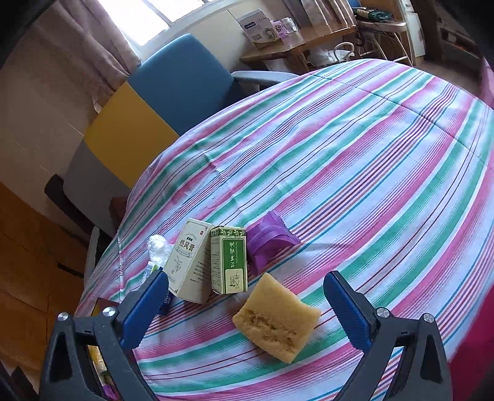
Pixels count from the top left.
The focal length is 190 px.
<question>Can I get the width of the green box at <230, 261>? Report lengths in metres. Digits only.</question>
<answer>0.040</answer>
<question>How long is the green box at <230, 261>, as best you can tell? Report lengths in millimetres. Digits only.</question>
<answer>70</answer>
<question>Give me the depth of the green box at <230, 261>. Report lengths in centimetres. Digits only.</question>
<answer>19.0</answer>
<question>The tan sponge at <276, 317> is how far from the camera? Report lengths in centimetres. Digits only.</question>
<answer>14.4</answer>
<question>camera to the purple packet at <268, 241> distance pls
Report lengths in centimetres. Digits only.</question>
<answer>18.8</answer>
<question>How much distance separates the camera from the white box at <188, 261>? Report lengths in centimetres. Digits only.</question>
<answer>20.9</answer>
